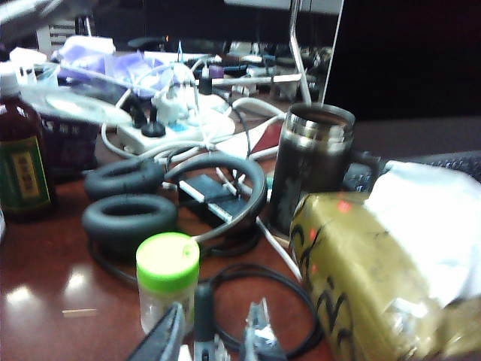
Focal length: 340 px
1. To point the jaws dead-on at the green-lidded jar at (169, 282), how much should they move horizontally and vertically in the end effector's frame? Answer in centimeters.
5.2cm to the left, 12.4cm down
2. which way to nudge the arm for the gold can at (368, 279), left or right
Right
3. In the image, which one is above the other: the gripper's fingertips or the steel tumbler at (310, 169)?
The steel tumbler at (310, 169)
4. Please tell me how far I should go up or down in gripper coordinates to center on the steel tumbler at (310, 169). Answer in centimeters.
10.6cm down
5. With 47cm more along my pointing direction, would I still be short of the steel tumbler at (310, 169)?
No
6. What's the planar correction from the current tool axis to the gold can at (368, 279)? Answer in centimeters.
10.2cm to the right, 12.2cm down
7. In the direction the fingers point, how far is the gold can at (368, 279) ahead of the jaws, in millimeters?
125mm
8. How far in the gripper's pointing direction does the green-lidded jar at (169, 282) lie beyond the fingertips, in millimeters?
121mm
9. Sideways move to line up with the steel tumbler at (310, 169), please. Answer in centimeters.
7.5cm to the right
